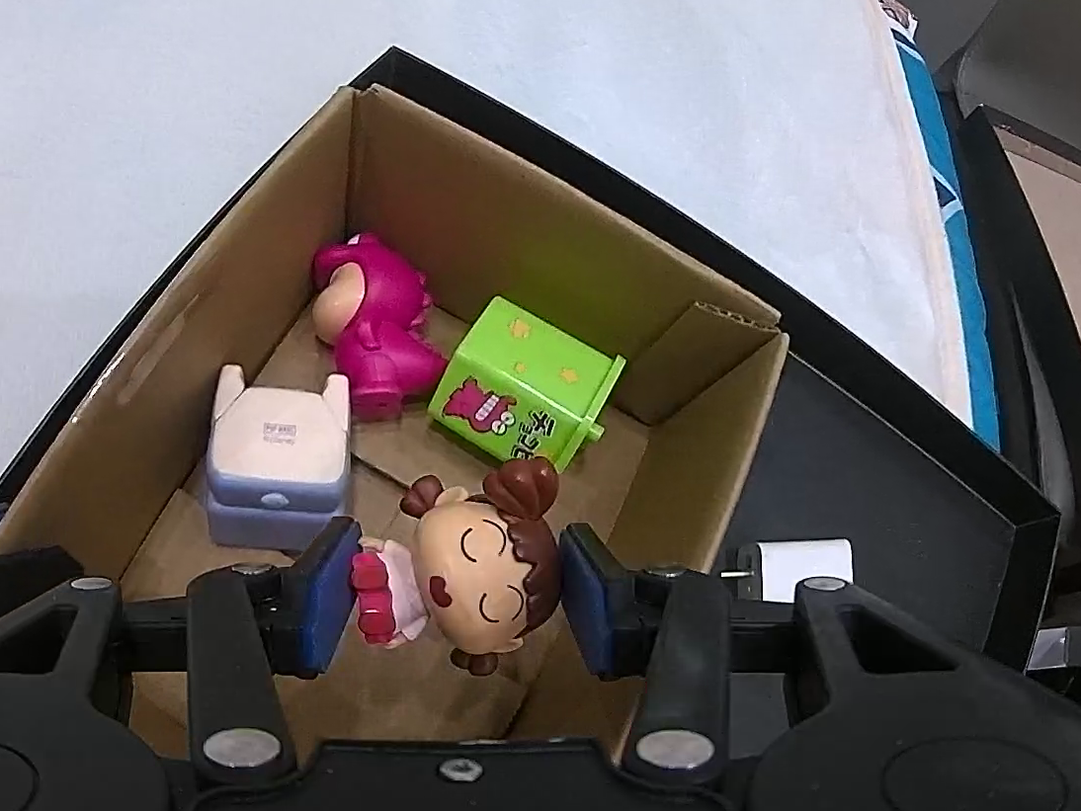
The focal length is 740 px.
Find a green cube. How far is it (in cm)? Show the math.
Pixel: (525, 383)
Endpoints: (451, 355), (602, 431)
Size in pixels = sqrt((602 - 451)^2 + (431 - 355)^2) = 169 px
Real size: about 5.5 cm
Depth = focal length * real size / size in pixels = 740 * 5.5 / 169 = 24.1 cm
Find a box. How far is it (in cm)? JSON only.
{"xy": [690, 271], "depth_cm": 21.4}
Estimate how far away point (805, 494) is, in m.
0.304
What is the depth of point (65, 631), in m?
0.080
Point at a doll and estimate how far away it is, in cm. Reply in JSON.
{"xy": [469, 568], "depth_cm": 12.2}
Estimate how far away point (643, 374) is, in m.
0.258
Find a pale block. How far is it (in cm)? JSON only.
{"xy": [281, 469], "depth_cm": 21.8}
